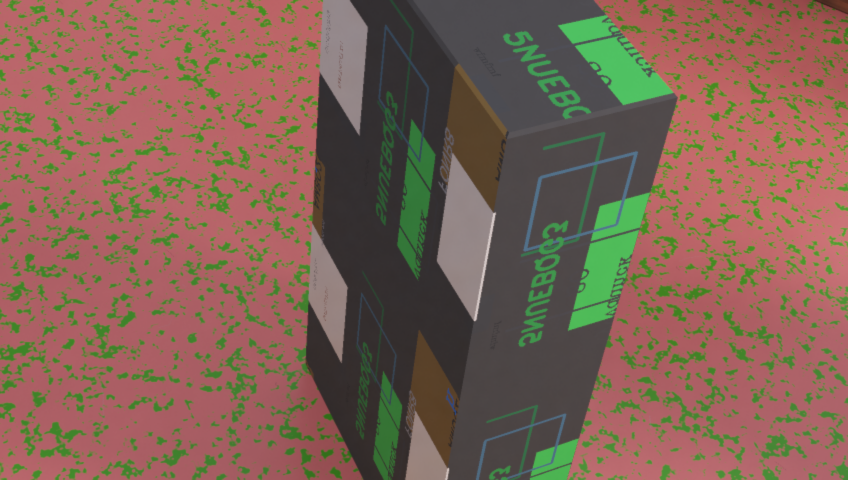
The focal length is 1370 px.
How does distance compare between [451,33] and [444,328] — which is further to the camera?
[444,328]

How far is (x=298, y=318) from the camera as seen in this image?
45.4 cm

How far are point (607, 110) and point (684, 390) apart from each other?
0.199 m

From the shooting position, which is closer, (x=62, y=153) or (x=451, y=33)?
(x=451, y=33)

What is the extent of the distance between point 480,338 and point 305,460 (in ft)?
0.419

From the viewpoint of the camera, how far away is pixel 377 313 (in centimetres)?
36.0

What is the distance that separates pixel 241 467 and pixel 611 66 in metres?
0.192

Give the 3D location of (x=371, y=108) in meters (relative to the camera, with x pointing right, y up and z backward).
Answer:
(-0.012, 0.031, -0.326)

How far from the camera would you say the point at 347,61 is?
33.4 centimetres

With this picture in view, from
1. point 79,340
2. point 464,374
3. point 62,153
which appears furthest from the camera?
point 62,153

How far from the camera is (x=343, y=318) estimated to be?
0.389m

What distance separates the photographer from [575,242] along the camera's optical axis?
0.970 ft

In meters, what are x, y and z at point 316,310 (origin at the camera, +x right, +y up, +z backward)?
(-0.032, -0.021, -0.413)

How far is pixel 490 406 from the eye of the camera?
32.8 centimetres

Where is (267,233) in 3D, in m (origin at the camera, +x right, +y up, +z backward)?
(-0.055, 0.002, -0.480)

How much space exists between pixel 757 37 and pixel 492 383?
32.0cm

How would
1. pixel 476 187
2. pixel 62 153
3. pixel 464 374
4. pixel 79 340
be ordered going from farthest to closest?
pixel 62 153, pixel 79 340, pixel 464 374, pixel 476 187

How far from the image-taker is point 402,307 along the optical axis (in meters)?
0.341

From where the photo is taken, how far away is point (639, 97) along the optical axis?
0.897ft

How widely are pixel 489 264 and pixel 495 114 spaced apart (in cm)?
3.7

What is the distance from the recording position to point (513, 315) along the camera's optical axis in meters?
0.305

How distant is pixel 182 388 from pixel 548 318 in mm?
160

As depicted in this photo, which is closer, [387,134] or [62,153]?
[387,134]
